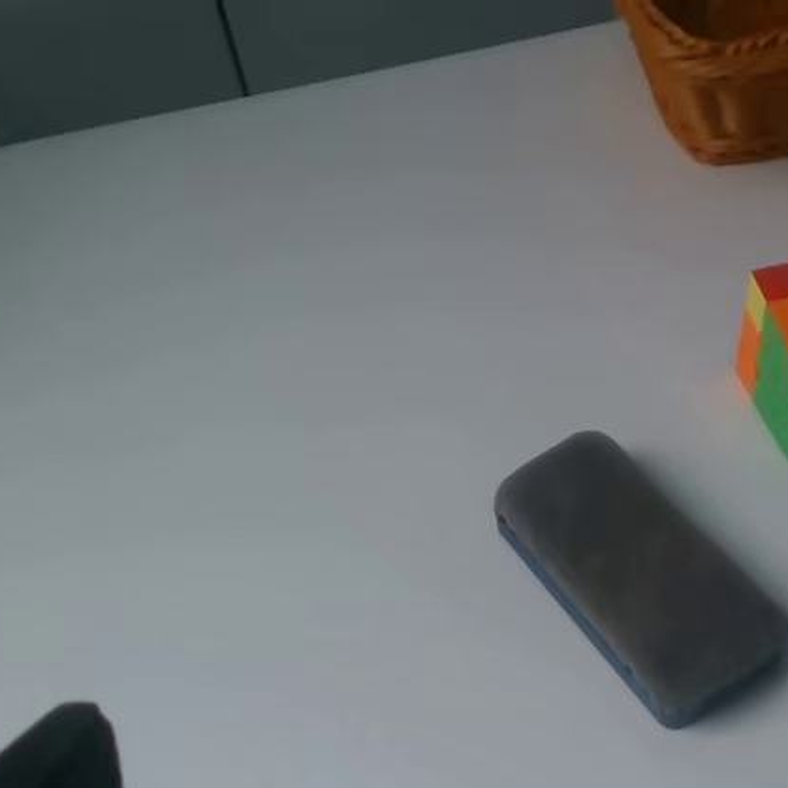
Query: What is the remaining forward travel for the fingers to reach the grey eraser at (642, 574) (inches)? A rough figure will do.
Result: 10 inches
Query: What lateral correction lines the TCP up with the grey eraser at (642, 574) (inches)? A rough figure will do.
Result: Right by 3 inches
